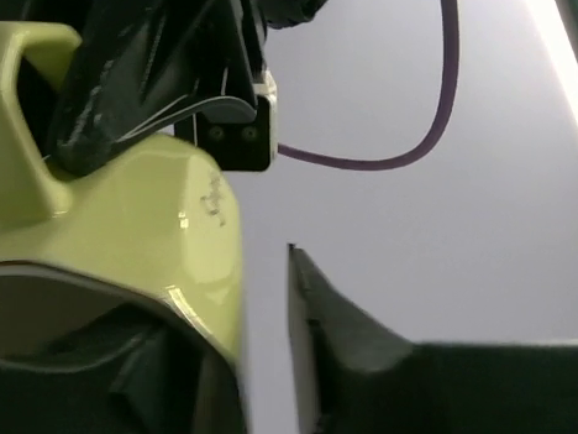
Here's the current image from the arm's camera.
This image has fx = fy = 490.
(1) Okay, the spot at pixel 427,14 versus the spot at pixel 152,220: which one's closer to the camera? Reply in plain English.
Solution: Pretty sure it's the spot at pixel 152,220.
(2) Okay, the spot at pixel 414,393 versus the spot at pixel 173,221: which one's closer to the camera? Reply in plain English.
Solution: Pretty sure it's the spot at pixel 414,393.
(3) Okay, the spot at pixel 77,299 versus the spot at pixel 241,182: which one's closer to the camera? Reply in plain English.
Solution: Pretty sure it's the spot at pixel 77,299.
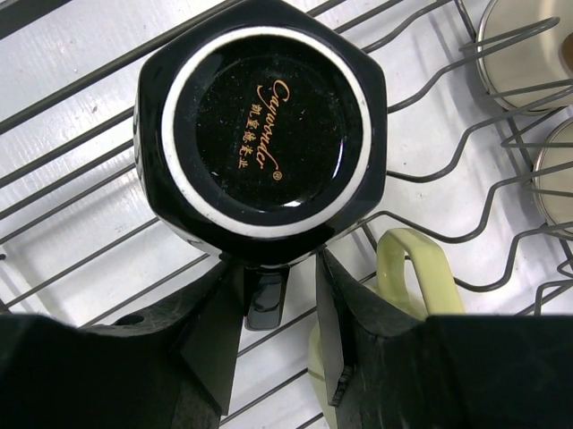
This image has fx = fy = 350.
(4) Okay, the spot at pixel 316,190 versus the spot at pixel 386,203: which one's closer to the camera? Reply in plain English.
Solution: Pretty sure it's the spot at pixel 316,190.
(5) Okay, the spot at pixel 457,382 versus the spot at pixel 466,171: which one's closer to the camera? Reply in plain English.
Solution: Pretty sure it's the spot at pixel 457,382.
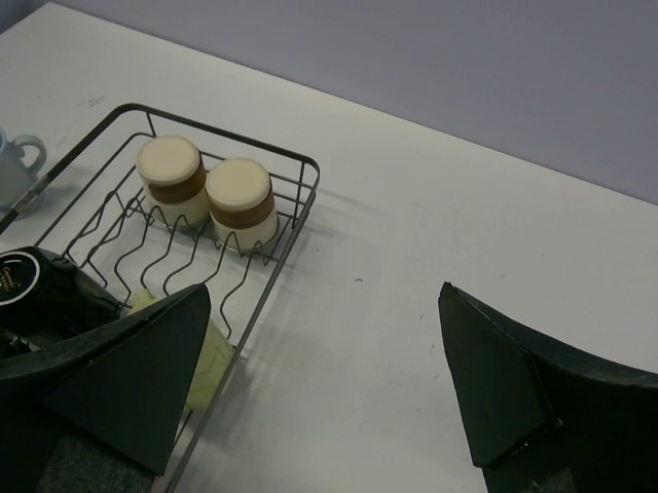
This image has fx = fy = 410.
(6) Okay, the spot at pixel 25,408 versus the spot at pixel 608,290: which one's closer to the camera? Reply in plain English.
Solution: Pretty sure it's the spot at pixel 25,408.
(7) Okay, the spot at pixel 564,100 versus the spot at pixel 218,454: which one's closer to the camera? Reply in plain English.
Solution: Pretty sure it's the spot at pixel 218,454.
